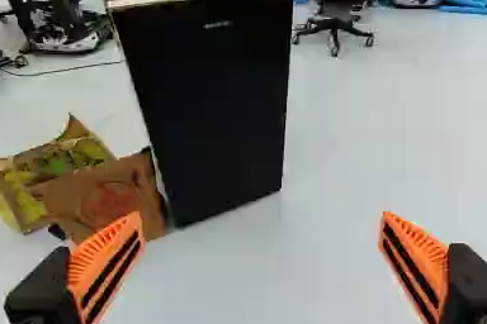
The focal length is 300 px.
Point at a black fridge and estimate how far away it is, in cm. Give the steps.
Location: (208, 109)
Opposite edges: (138, 102), (288, 54)
Span in the image = √((288 - 138)² + (102 - 54)²) = 157 px
Real span ≈ 43.8 cm
Distance from the camera = focal length · real span / span in the image = 300 · 43.8 / 157 = 83.7 cm
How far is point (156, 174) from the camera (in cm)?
102.3
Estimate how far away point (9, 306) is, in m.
0.11
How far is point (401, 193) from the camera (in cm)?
127.1
